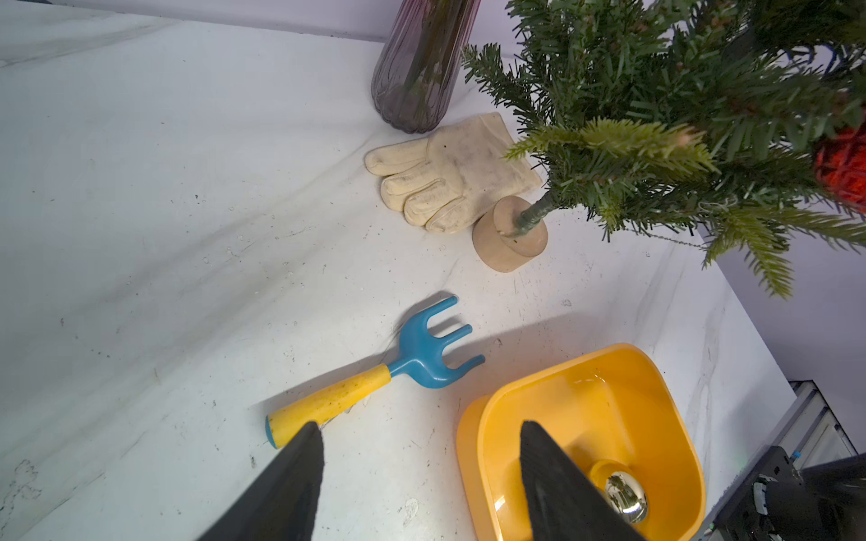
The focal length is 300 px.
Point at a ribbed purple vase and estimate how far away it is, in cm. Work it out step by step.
Pixel: (421, 71)
Edge pixels: (384, 47), (458, 71)
Size in pixels = sqrt((458 - 384)^2 + (71 - 47)^2) = 78 px
True size ≈ 8.9 cm
Depth = focal length * true size / size in pixels = 300 * 8.9 / 78 = 34.2 cm
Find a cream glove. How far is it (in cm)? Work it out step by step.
Pixel: (450, 172)
Edge pixels: (433, 131), (477, 219)
Size in pixels = sqrt((477 - 433)^2 + (219 - 131)^2) = 98 px
True size ≈ 12.8 cm
Depth = focal length * true size / size in pixels = 300 * 12.8 / 98 = 39.2 cm
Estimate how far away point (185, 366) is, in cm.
23.9
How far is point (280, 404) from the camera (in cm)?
25.4
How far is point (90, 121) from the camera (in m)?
0.27
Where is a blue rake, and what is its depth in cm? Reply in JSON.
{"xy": [421, 355], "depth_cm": 28.9}
